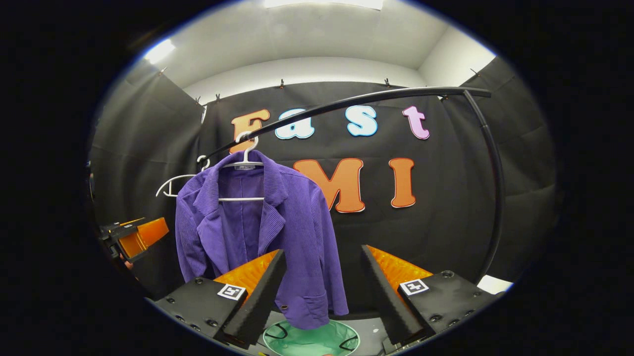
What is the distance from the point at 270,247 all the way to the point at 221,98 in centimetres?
162.8

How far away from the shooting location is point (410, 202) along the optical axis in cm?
82.0

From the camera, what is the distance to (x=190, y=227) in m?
0.29

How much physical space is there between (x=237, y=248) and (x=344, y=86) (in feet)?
4.12

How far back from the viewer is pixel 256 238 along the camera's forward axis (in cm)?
38.9

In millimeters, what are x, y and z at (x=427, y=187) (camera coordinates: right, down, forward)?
(681, 41, 821)

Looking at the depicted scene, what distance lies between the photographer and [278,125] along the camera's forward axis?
34.1 cm

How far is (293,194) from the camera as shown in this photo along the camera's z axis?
0.40m

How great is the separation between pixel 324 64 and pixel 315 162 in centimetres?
149.4

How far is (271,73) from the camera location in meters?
1.26

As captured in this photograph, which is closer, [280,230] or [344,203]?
[280,230]

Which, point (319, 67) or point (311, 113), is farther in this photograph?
point (319, 67)

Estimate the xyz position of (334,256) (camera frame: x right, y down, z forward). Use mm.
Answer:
(46, 240, 402)

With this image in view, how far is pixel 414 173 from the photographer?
84.0 cm

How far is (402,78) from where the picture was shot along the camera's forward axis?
53.36 inches

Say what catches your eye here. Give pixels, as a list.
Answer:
- hamper (310, 339)

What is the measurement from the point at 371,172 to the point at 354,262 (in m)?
0.60

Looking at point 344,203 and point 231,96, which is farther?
point 231,96
